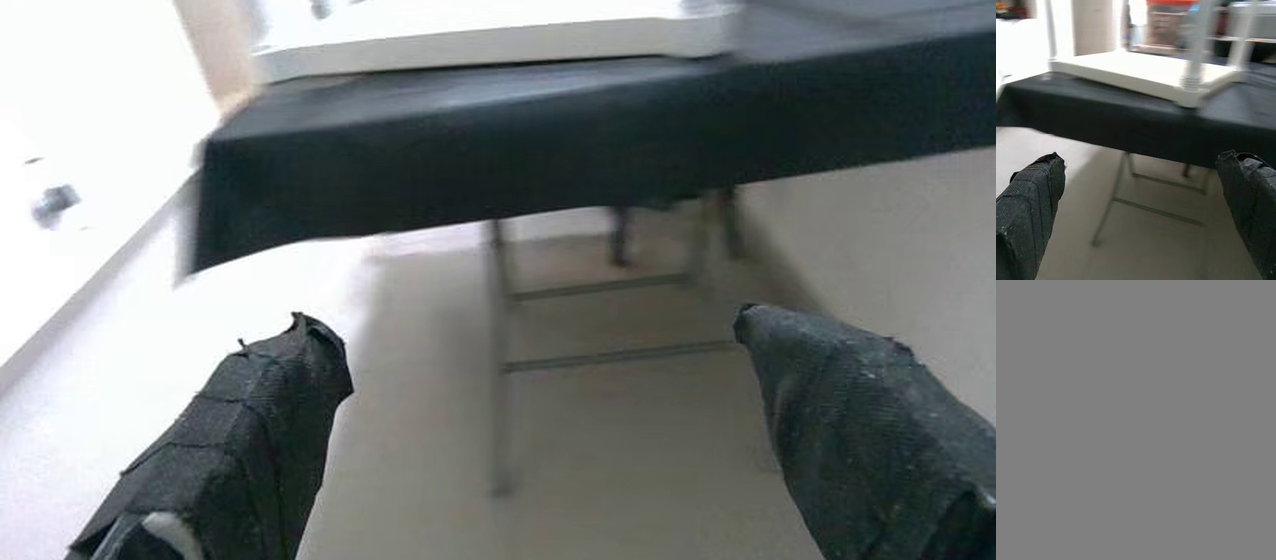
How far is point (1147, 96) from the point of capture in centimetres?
50.0

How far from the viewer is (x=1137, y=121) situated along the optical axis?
44.5 cm

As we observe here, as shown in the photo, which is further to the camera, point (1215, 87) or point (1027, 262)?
point (1215, 87)

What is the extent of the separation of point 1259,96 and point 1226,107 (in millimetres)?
133

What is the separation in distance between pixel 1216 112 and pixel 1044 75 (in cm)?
46.7

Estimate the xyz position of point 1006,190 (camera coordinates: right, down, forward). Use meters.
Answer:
(-0.041, 0.016, 0.071)

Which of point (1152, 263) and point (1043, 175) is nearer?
point (1043, 175)

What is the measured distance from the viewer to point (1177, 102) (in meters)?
0.455

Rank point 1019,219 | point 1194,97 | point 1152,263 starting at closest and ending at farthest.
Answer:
point 1019,219
point 1194,97
point 1152,263

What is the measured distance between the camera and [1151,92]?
50.6 cm

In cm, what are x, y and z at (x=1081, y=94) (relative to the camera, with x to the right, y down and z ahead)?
(-11.7, -9.8, 49.0)

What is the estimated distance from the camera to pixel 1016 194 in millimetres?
68

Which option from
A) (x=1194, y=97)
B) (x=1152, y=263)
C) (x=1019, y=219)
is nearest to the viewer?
(x=1019, y=219)

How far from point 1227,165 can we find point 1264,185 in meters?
0.022

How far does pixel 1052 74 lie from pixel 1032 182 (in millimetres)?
628

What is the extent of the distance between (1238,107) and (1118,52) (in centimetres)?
64.4

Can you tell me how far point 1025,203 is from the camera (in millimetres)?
67

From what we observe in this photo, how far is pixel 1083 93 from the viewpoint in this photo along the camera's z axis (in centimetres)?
49.6

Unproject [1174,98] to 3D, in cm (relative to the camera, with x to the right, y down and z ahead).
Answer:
(7.5, -8.1, 46.2)

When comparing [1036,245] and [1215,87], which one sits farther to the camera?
[1215,87]

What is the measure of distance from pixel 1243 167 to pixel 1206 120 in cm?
33.6

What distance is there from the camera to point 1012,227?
2.34 inches

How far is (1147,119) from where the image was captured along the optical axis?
1.440 feet
